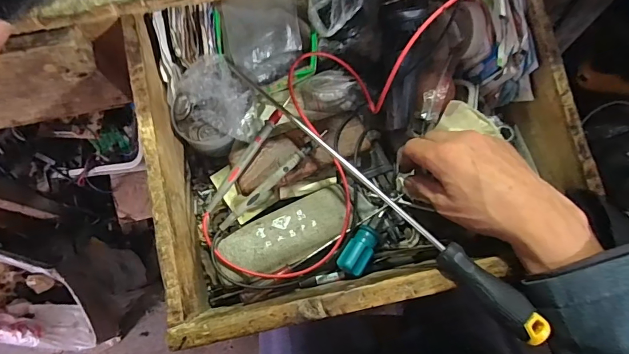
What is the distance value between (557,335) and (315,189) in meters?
0.250

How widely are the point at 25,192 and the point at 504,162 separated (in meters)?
0.933

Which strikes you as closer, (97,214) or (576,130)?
(576,130)

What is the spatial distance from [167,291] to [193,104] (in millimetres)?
191

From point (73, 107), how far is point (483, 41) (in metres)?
0.459

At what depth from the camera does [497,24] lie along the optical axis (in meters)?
0.416

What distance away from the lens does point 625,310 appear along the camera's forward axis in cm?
30.6

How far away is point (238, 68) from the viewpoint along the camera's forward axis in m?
0.445

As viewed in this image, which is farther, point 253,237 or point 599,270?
point 253,237

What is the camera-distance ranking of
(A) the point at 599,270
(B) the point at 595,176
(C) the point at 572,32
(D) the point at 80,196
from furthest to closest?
(D) the point at 80,196
(C) the point at 572,32
(B) the point at 595,176
(A) the point at 599,270

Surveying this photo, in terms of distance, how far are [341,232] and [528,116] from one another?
22.8 centimetres

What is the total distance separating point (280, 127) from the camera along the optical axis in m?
0.461

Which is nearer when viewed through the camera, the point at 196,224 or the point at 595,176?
the point at 595,176

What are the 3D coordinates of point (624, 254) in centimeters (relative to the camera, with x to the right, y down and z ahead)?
(23.1, 5.8, 31.5)

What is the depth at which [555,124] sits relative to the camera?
1.307 ft

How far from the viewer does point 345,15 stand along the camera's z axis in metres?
0.434

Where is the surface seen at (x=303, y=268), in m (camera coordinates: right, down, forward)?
(-0.011, 0.091, 0.417)

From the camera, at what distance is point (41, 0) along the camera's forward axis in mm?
308

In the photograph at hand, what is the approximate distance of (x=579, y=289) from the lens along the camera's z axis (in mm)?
310

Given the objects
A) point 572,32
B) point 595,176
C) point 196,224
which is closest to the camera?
point 595,176

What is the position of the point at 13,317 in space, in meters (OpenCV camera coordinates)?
(-0.632, 0.295, 0.878)

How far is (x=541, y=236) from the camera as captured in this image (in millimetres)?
322

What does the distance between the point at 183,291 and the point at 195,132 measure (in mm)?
159
